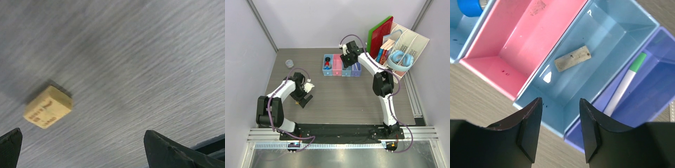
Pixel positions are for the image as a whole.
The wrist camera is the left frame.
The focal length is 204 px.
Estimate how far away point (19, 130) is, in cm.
14.0
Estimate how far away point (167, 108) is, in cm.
16.9
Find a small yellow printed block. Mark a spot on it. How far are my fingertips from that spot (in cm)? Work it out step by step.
Where the fingertips would meet: at (84, 131), depth ≈ 14.9 cm
Small yellow printed block: at (48, 106), depth ≈ 14.5 cm
Ahead = object depth - fingertip depth = 14.5 - 14.9 = -0.4 cm
Right of the fingertips ≈ -2.6 cm
Down from the fingertips ≈ -1.8 cm
Total distance = sqrt(ahead^2 + right^2 + down^2) = sqrt((-0.4)^2 + (-2.6)^2 + (-1.8)^2) = 3.2 cm
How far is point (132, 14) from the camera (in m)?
0.111
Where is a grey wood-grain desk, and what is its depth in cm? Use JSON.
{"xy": [157, 42], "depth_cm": 12.5}
